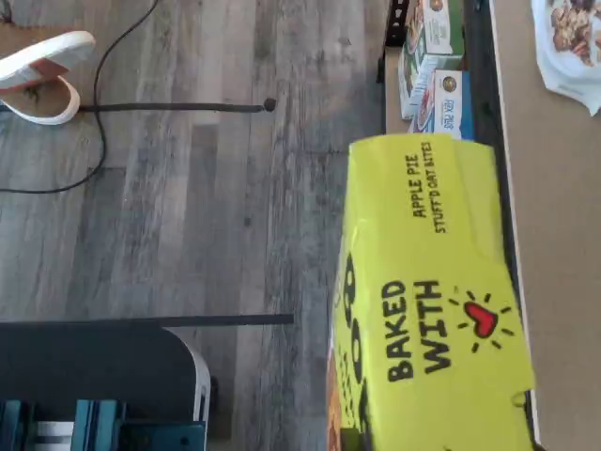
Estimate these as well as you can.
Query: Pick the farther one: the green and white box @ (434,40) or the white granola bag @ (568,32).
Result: green and white box
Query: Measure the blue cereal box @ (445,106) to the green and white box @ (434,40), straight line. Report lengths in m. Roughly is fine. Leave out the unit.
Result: 0.12
